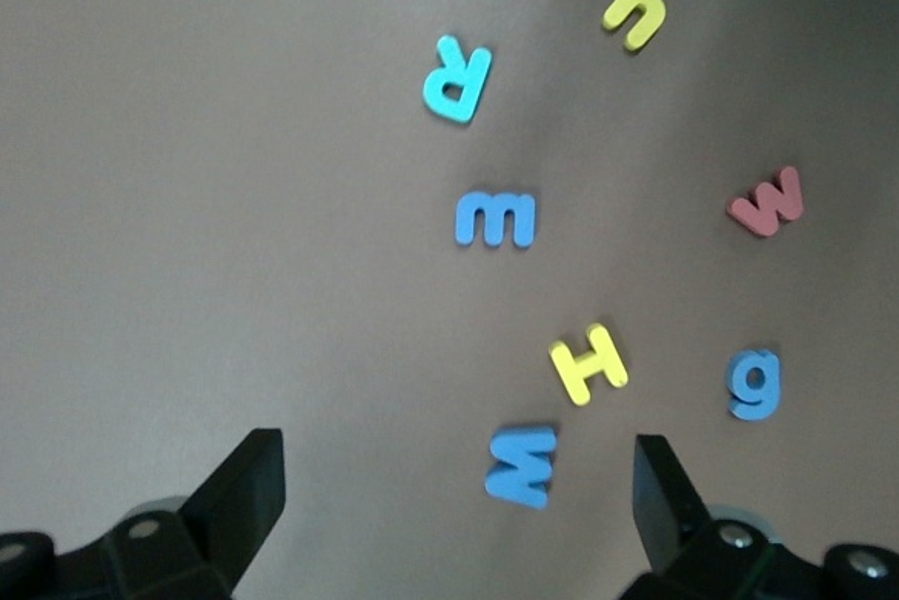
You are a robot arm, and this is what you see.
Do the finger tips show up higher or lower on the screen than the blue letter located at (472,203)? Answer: The finger tips are lower in the 2D image.
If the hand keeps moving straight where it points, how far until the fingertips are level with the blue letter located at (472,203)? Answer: Around 11.8 centimeters to go.
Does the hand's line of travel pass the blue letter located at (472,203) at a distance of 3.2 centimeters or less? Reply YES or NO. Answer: NO
